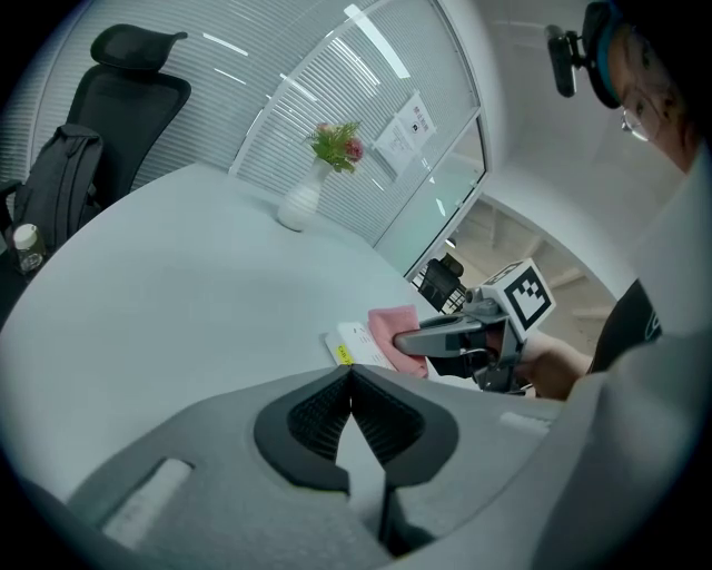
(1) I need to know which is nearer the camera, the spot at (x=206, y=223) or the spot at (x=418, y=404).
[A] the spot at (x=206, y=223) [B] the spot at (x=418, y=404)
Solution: [B]
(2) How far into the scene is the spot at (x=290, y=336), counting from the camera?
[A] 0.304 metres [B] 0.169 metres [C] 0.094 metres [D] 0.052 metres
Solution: [B]
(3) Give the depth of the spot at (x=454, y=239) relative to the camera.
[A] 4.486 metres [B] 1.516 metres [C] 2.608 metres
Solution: [A]
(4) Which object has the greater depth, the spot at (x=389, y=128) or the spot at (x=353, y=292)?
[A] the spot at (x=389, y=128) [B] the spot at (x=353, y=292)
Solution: [A]
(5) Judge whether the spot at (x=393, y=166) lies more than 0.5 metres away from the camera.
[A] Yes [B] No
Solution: [A]
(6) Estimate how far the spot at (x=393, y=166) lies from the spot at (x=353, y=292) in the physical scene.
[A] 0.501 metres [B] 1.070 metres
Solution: [B]
